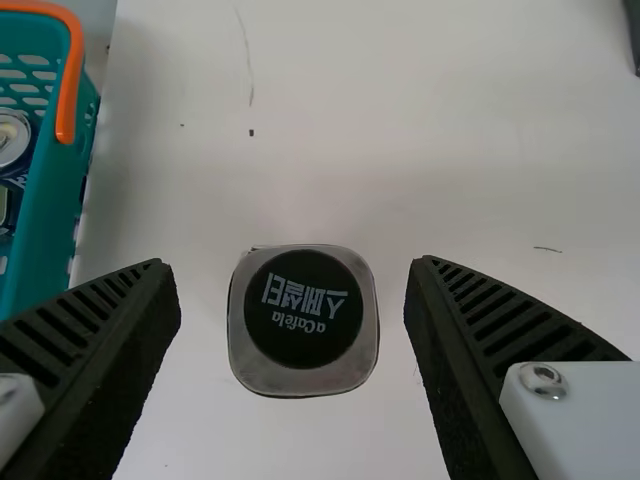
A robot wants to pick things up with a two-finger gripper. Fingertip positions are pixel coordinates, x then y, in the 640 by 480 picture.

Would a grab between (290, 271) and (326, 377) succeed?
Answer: No

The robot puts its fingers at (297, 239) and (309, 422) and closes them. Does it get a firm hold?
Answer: Yes

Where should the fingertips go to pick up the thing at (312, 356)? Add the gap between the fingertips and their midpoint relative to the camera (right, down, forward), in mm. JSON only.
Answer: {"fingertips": [[208, 333], [396, 317]], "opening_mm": 76, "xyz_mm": [-6, 37, 156]}

